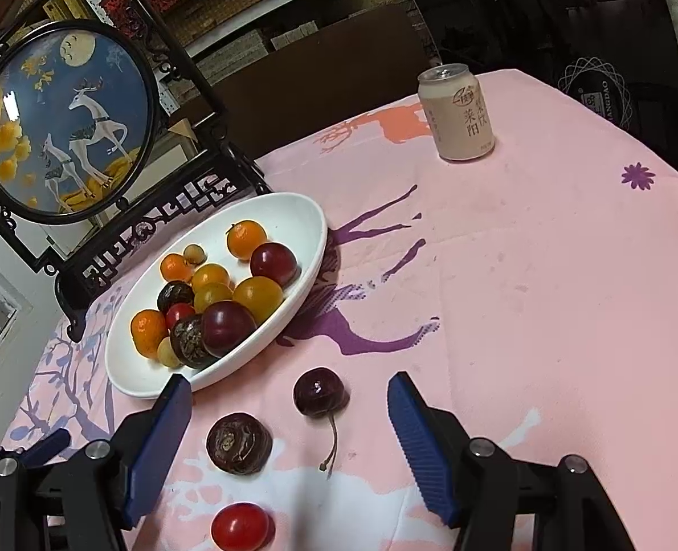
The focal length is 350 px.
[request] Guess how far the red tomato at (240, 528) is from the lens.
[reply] 14 cm
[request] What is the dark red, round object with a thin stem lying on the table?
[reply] A cherry
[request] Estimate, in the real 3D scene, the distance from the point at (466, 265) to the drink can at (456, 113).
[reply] 16 cm
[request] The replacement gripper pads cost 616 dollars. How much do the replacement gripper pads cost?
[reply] 616 dollars
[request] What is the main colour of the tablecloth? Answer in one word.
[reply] Pink
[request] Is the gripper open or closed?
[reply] The gripper is open.
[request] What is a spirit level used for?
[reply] A spirit level is used to check whether a surface is perfectly horizontal or vertical.
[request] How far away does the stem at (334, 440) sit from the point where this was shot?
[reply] 18 cm
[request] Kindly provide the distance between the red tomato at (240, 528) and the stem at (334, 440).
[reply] 7 cm
